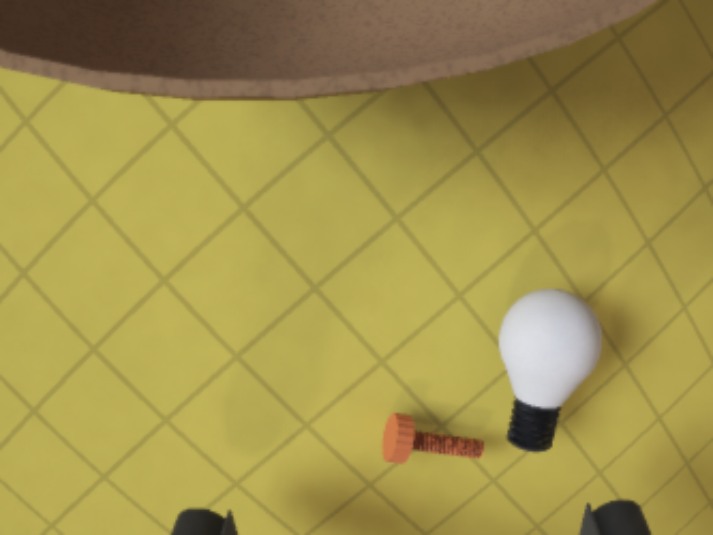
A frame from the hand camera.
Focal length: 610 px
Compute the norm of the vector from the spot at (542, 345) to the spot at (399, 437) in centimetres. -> ~3.9 cm.
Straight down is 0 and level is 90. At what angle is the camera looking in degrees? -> ~14°.
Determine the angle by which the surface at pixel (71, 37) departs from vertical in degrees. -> ~23°.
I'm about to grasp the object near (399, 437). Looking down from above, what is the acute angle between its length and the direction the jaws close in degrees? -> ~16°.
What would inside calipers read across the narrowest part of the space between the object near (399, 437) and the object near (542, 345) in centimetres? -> ~0.6 cm.
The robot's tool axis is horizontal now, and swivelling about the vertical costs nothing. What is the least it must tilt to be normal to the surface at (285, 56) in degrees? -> ~28°.
